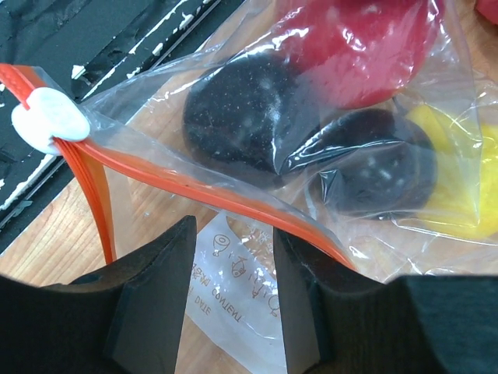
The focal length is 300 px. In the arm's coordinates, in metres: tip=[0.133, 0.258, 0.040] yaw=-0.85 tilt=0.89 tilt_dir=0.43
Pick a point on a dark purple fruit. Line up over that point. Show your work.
Dark purple fruit: pixel (250, 113)
Where the gripper would land: (218, 216)
Gap right in the picture ≈ 0.015 m
Gap up in the picture ≈ 0.060 m
Picture right, in the arm's axes = (cos(yaw), sin(yaw)) = (cos(-0.85), sin(-0.85)) = (0.660, -0.751)
Picture up, in the arm's axes = (-sin(yaw), cos(yaw)) = (0.751, 0.660)
Move = gap right · picture right + gap up · picture up = 0.015 · (0.660, -0.751) + 0.060 · (0.751, 0.660) = (0.055, 0.028) m
Target = tip + move = (0.133, 0.258) + (0.055, 0.028) = (0.188, 0.286) m
Length of the move = √(0.055² + 0.028²) = 0.062 m
Lined up before the move (within 0.02 m)? 0.062 ≥ 0.02, so no
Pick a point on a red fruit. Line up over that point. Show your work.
Red fruit: pixel (360, 50)
Where the gripper would land: (218, 216)
Gap right in the picture ≈ 0.075 m
Gap up in the picture ≈ 0.096 m
Picture right, in the arm's axes = (cos(yaw), sin(yaw)) = (cos(-0.85), sin(-0.85)) = (0.660, -0.751)
Picture up, in the arm's axes = (-sin(yaw), cos(yaw)) = (0.751, 0.660)
Move = gap right · picture right + gap up · picture up = 0.075 · (0.660, -0.751) + 0.096 · (0.751, 0.660) = (0.122, 0.007) m
Target = tip + move = (0.133, 0.258) + (0.122, 0.007) = (0.255, 0.265) m
Length of the move = √(0.122² + 0.007²) = 0.122 m
Lined up before the move (within 0.02 m)? 0.122 ≥ 0.02, so no
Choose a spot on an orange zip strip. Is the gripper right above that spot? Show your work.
Orange zip strip: pixel (80, 155)
Where the gripper would land: (218, 216)
Gap right in the picture ≈ -0.061 m
Gap up in the picture ≈ 0.030 m
Picture right, in the arm's axes = (cos(yaw), sin(yaw)) = (cos(-0.85), sin(-0.85)) = (0.660, -0.751)
Picture up, in the arm's axes = (-sin(yaw), cos(yaw)) = (0.751, 0.660)
Move = gap right · picture right + gap up · picture up = -0.061 · (0.660, -0.751) + 0.030 · (0.751, 0.660) = (-0.018, 0.066) m
Target = tip + move = (0.133, 0.258) + (-0.018, 0.066) = (0.115, 0.324) m
Length of the move = √((-0.018)² + 0.066²) = 0.068 m
Lined up (within 0.02 m)? 0.068 ≥ 0.02, so no
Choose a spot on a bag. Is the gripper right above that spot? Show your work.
Bag: pixel (334, 124)
Where the gripper would land: (218, 216)
Gap right in the picture ≈ 0.066 m
Gap up in the picture ≈ 0.055 m
Picture right, in the arm's axes = (cos(yaw), sin(yaw)) = (cos(-0.85), sin(-0.85)) = (0.660, -0.751)
Picture up, in the arm's axes = (-sin(yaw), cos(yaw)) = (0.751, 0.660)
Move = gap right · picture right + gap up · picture up = 0.066 · (0.660, -0.751) + 0.055 · (0.751, 0.660) = (0.085, -0.013) m
Target = tip + move = (0.133, 0.258) + (0.085, -0.013) = (0.218, 0.245) m
Length of the move = √(0.085² + (-0.013)²) = 0.086 m
Lined up (within 0.02 m)? 0.086 ≥ 0.02, so no
